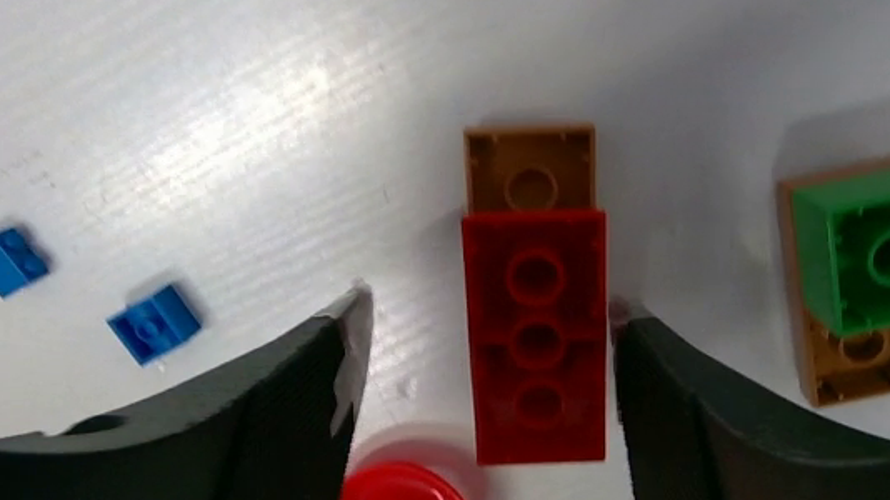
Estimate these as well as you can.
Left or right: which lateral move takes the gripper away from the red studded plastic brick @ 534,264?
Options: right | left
left
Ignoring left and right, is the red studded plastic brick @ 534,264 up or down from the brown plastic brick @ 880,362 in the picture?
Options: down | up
up
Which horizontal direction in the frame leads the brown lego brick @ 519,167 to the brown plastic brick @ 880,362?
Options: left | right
right
